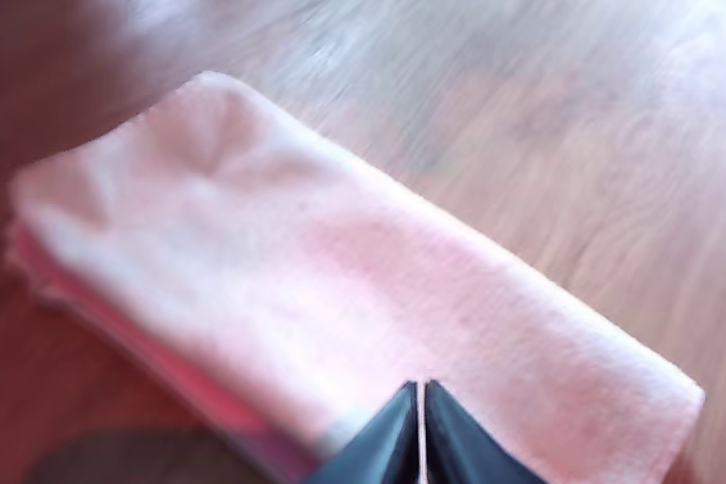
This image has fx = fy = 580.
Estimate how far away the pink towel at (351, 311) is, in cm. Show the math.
True size ≈ 12.4 cm
Edges: (258, 459), (422, 200)
Apparent size = √((422 − 258)² + (459 − 200)²) = 307 px
Depth = focal length × true size ÷ apparent size = 580 × 12.4 ÷ 307 = 23.4 cm
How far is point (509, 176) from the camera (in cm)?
28.7
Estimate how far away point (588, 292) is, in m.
0.255
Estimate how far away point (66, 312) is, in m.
0.212
